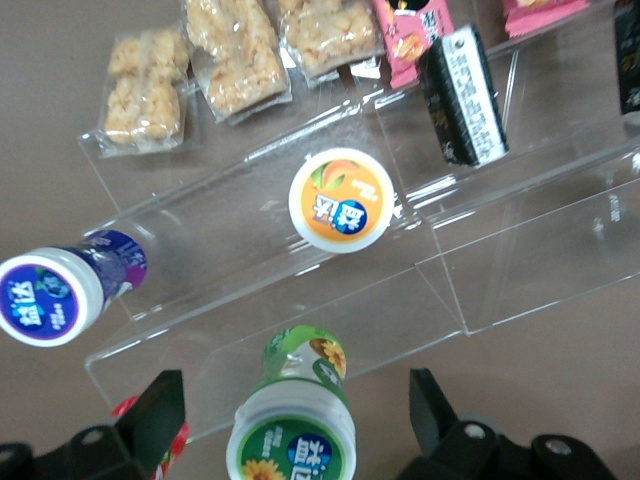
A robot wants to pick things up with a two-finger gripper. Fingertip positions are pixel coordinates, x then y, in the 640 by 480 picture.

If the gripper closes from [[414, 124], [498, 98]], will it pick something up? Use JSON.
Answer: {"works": true}

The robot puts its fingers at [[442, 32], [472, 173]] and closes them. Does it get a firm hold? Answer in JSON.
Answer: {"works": true}

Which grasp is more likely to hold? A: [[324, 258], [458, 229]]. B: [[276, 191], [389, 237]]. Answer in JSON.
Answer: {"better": "B", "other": "slips"}

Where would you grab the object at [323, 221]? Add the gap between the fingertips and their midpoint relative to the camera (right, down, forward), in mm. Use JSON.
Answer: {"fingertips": [[277, 207], [405, 185]], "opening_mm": 77, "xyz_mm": [10, -26, 227]}

